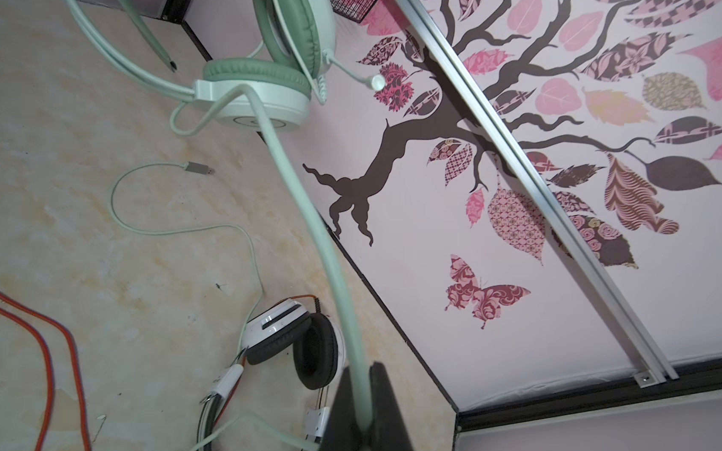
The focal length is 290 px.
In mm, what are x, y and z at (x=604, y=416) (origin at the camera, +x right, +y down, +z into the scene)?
(486, 357, 580)

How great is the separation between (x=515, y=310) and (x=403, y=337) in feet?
0.881

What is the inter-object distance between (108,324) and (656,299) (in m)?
0.844

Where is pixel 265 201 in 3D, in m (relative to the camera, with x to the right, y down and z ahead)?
(-0.198, -0.047, 0.594)

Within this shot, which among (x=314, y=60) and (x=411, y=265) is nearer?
(x=314, y=60)

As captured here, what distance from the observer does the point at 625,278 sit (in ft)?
1.723

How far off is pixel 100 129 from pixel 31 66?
0.351ft

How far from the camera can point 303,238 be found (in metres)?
0.625

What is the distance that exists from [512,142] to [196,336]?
56.2 centimetres

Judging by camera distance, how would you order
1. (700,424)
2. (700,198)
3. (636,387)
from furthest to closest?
1. (636,387)
2. (700,424)
3. (700,198)

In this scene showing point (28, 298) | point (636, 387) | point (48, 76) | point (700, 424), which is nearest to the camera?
point (28, 298)

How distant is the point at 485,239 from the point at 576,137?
0.237 meters

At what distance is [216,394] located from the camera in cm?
34.4

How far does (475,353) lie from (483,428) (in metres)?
0.170

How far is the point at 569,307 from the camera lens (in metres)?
0.589

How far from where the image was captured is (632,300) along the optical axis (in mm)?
534

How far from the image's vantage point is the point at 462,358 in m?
0.738

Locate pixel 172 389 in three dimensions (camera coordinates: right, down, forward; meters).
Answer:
(-0.226, 0.183, 0.351)

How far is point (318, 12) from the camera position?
0.254 metres

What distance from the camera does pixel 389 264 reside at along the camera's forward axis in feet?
2.377

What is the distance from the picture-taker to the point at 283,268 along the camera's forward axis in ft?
1.803

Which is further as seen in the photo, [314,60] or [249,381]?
[249,381]
